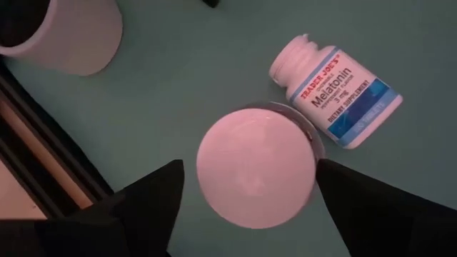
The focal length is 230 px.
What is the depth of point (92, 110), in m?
0.249
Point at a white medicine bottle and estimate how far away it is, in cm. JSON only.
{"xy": [343, 98], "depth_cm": 16.4}
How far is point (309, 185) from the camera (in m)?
0.091
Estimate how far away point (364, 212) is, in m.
0.074
